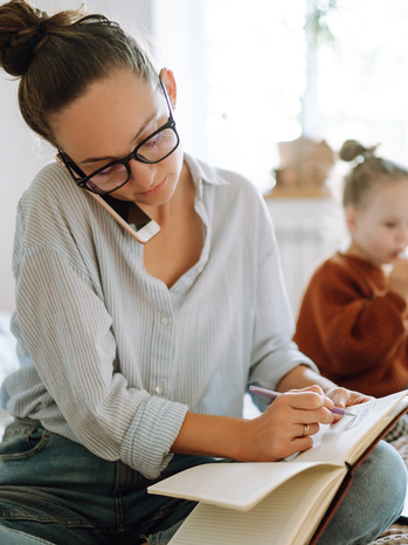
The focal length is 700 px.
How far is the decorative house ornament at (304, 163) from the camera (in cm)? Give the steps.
Edges: (266, 196), (325, 141)
Physical size ≈ 35.2 cm
Apparent size = √((325 − 266)² + (196 − 141)²) = 81 px
Distance from the camera = focal length × physical size / apparent size = 700 × 35.2 / 81 = 304.2 cm
